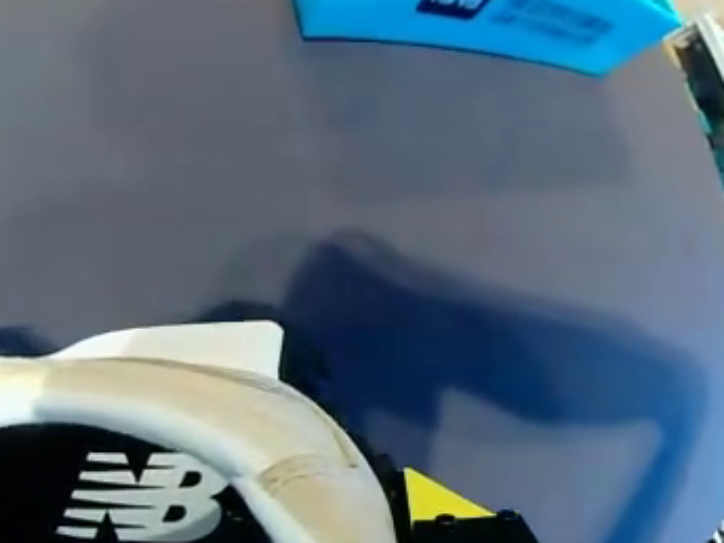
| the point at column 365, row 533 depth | 6.8cm |
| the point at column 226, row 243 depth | 26.3cm |
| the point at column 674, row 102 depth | 53.0cm |
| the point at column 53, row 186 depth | 22.9cm |
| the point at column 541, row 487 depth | 30.8cm |
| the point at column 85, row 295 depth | 22.6cm |
